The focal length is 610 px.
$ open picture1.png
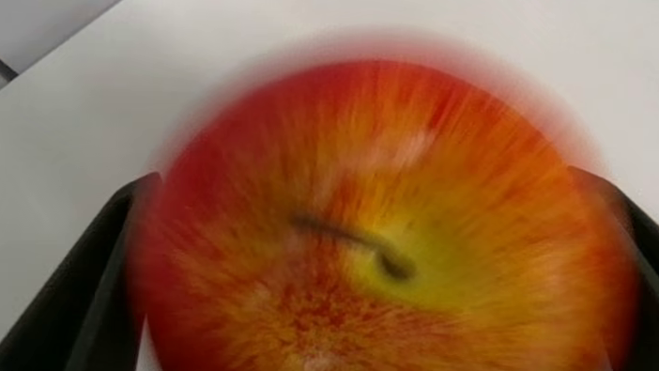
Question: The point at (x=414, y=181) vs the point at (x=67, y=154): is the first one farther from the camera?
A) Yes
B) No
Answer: B) No

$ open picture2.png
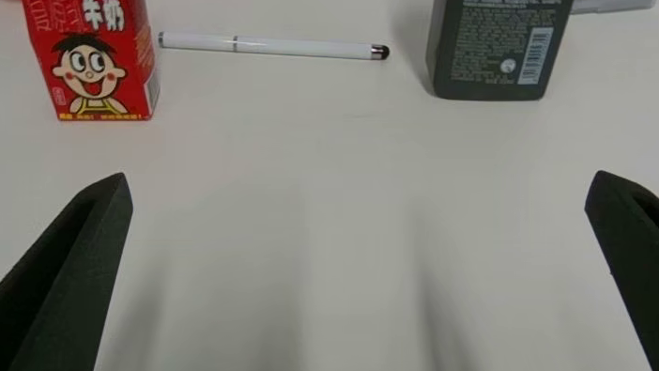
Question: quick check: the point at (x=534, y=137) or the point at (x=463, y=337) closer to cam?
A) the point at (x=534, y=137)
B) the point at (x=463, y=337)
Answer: B) the point at (x=463, y=337)

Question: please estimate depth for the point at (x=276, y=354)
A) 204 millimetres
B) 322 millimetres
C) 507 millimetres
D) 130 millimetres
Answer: A) 204 millimetres

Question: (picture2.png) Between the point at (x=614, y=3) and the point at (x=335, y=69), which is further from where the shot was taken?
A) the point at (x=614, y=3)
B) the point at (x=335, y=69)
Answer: A) the point at (x=614, y=3)

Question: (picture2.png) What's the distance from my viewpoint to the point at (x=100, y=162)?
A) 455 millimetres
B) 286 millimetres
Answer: B) 286 millimetres

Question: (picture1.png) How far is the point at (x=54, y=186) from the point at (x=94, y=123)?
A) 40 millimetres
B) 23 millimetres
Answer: B) 23 millimetres

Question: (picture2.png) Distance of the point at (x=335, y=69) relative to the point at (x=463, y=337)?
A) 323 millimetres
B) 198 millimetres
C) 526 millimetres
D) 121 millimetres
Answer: B) 198 millimetres

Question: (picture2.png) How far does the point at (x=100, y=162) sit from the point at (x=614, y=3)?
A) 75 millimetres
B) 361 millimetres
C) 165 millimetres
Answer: B) 361 millimetres

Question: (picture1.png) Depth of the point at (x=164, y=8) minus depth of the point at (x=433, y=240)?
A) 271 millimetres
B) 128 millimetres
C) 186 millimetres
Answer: B) 128 millimetres

